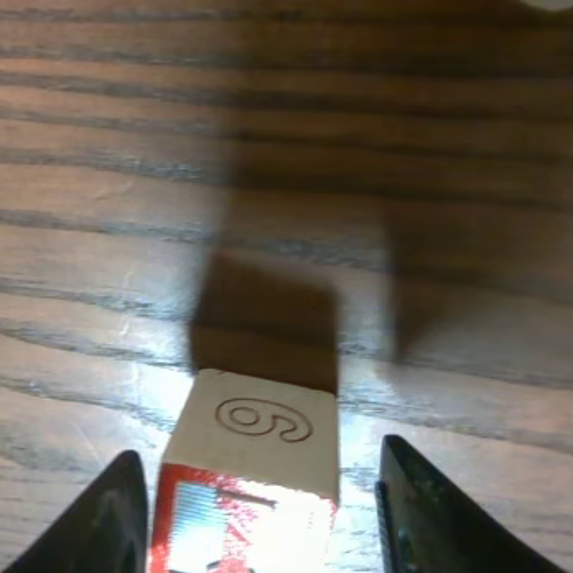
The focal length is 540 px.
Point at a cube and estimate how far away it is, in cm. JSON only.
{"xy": [247, 476], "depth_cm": 8.4}
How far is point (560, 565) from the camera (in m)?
0.120
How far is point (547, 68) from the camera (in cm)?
8.4
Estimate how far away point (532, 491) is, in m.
0.114
